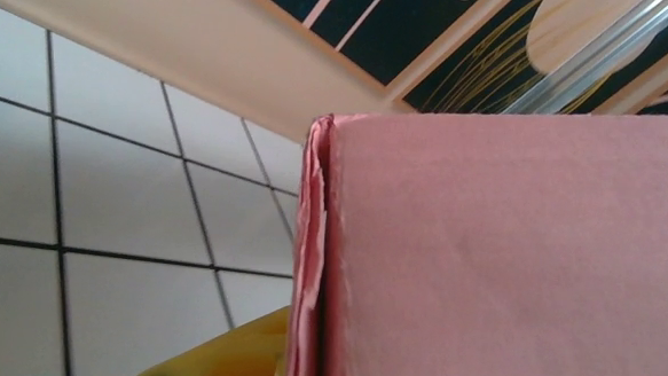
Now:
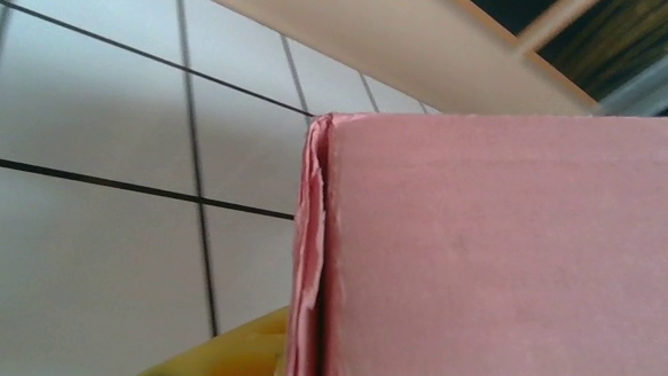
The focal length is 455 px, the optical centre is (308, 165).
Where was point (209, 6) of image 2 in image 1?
[84, 53]
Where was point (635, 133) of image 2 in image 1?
on the gripper
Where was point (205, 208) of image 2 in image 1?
[70, 252]
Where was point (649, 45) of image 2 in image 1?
[493, 95]
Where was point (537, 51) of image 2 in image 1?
[404, 98]
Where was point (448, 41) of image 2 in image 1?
[324, 90]
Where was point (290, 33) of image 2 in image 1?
[171, 81]
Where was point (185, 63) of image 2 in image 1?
[54, 109]
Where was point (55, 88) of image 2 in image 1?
out of view
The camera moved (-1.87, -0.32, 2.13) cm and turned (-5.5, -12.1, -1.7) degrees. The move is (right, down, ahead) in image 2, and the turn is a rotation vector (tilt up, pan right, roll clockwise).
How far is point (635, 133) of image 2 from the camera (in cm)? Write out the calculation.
Same point in image 1: it moves with the camera, so can't triangulate
Estimated depth ≈ 6.4 cm
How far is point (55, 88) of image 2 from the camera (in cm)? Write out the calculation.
Same point in image 1: out of view, so can't triangulate
Estimated depth ≈ 21.8 cm
